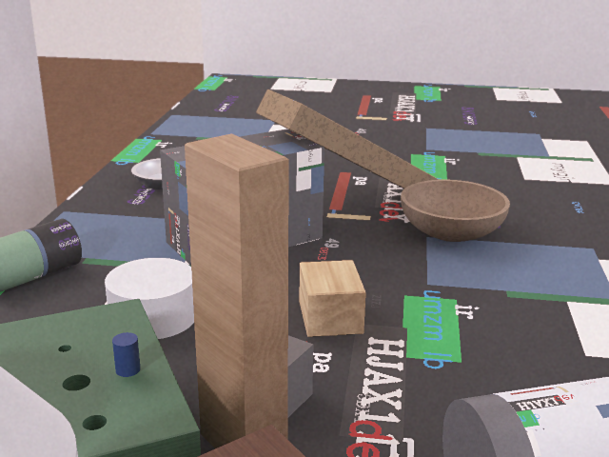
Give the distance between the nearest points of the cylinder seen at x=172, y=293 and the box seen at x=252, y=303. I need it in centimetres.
Approx. 8.7cm.
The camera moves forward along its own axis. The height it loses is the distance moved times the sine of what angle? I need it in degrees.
Approx. 24°.
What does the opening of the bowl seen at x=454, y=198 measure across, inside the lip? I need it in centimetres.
Approx. 7.4cm.
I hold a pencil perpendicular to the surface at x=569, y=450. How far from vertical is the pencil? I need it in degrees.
Approx. 45°.
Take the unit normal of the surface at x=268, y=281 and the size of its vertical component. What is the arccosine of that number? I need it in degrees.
Approx. 90°.
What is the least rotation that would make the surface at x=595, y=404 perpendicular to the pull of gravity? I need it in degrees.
Approx. 10°.
